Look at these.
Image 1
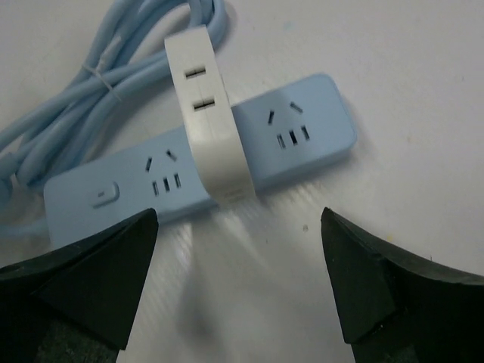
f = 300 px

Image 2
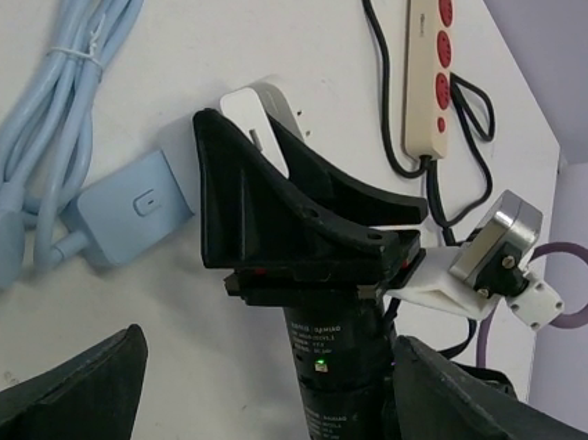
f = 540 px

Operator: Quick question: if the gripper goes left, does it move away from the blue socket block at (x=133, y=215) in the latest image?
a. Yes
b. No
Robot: b.
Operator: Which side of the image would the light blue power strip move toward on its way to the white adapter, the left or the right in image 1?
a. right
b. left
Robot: b.
